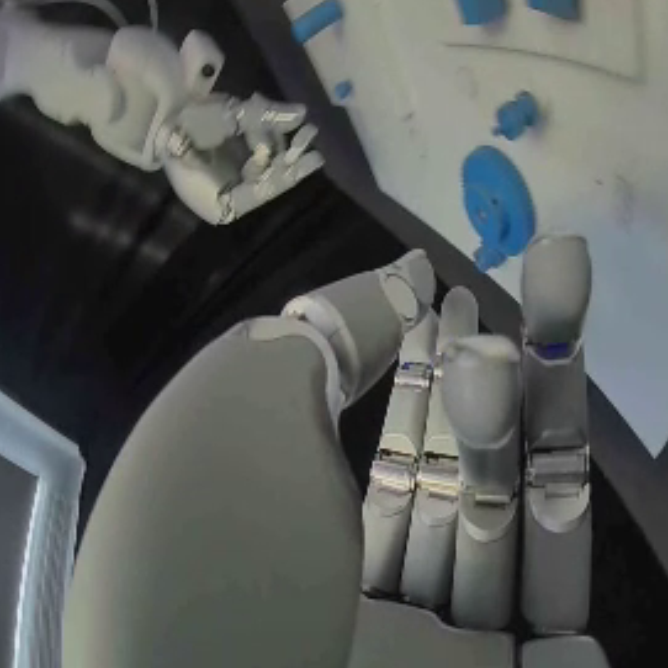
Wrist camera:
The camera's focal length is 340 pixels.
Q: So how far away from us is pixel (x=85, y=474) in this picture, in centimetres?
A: roughly 127.8cm
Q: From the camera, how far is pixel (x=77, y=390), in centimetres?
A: roughly 127.0cm
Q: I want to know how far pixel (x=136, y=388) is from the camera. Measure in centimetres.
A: roughly 132.1cm
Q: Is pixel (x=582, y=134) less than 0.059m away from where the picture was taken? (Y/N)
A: N
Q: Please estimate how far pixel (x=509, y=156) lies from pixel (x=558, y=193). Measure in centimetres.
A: roughly 3.6cm
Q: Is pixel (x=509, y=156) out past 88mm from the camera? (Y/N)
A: Y
